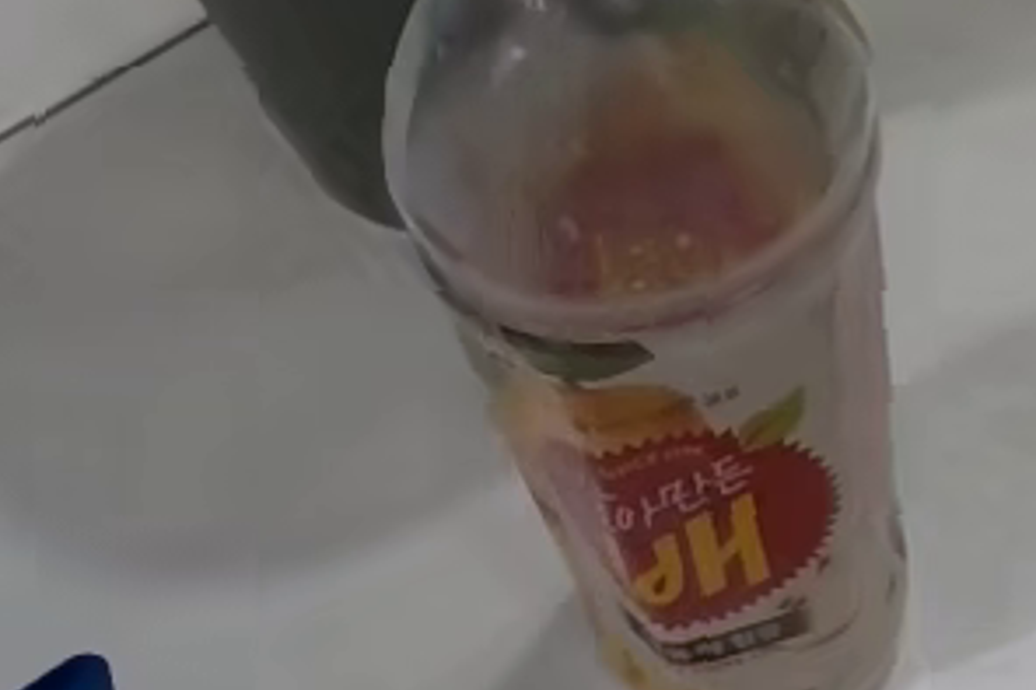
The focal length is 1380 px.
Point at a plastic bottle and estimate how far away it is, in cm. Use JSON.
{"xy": [642, 169], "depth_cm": 16.4}
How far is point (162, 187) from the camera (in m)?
0.423
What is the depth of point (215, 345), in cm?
38.0
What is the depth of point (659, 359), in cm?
17.9
